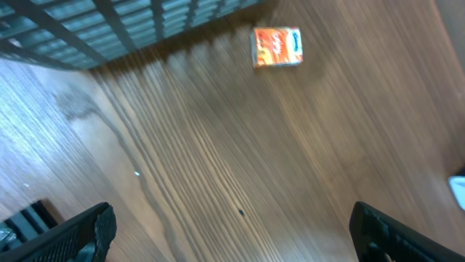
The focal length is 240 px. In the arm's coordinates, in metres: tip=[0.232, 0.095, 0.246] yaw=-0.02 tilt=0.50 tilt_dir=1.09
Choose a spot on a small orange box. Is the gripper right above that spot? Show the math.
Small orange box: pixel (277, 41)
Spot straight below the gripper: (190, 151)
Error right in the image ≈ 0.122 m
Error up in the image ≈ 0.163 m
Image right, in the arm's axes = (cos(yaw), sin(yaw)) = (cos(-0.02), sin(-0.02)) = (1.000, -0.020)
Image up, in the arm's axes = (-sin(yaw), cos(yaw)) = (0.020, 1.000)
Move = error right · image right + error up · image up = 0.122 · (1.000, -0.020) + 0.163 · (0.020, 1.000) = (0.125, 0.161) m
Goal = tip + move = (0.232, 0.095) + (0.125, 0.161) = (0.357, 0.256) m
Length of the move = √(0.125² + 0.161²) = 0.204 m
Lined up (within 0.02 m)? 0.204 ≥ 0.02, so no
